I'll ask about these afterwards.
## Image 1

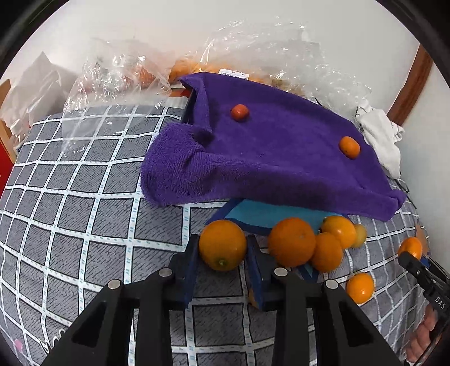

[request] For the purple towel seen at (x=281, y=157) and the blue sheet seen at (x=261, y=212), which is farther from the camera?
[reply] purple towel
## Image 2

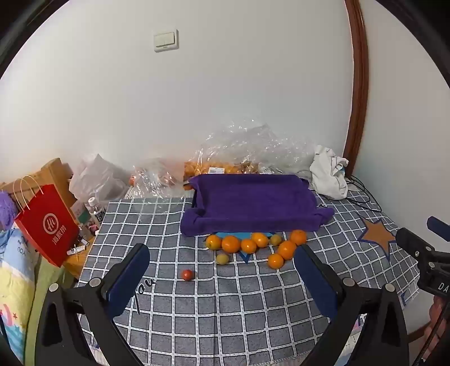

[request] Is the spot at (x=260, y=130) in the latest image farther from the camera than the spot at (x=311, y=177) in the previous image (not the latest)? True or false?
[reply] True.
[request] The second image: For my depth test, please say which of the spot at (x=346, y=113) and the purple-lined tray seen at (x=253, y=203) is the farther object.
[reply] spot at (x=346, y=113)
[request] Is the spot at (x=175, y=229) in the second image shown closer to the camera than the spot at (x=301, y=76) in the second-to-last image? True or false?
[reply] False.
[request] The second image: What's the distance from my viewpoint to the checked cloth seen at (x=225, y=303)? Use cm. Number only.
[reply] 26.5
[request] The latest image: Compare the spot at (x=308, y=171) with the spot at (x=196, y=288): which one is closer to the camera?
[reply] spot at (x=196, y=288)
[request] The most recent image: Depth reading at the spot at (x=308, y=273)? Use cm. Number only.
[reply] 8.7
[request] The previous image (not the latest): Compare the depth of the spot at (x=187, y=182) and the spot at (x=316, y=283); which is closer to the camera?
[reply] spot at (x=316, y=283)
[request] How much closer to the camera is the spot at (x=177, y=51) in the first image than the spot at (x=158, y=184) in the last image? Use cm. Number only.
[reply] 25.0
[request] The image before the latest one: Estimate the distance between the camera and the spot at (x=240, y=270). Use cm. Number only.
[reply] 11.8
